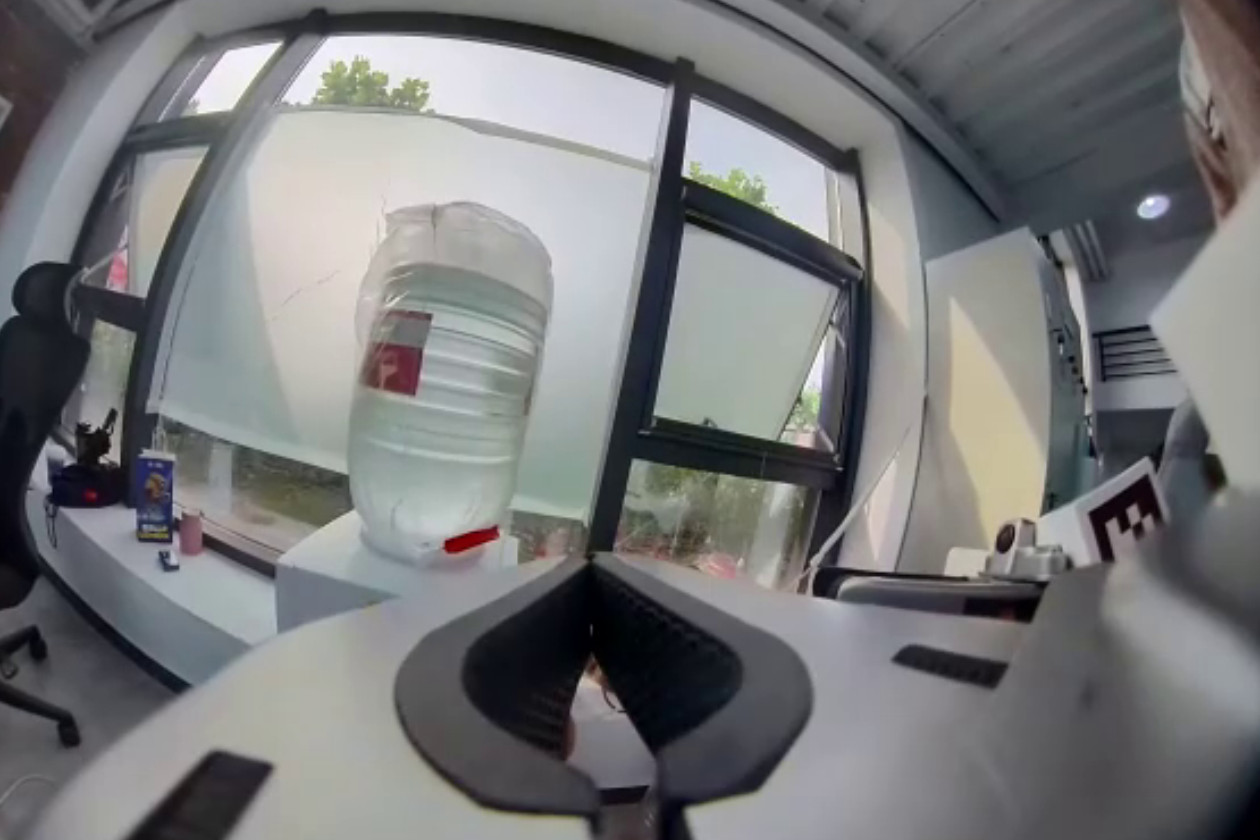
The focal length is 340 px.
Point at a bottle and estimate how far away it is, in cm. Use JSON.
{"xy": [446, 382], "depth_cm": 37.7}
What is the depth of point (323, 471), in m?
0.87
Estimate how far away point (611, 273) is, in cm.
103.4
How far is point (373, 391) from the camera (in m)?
0.37
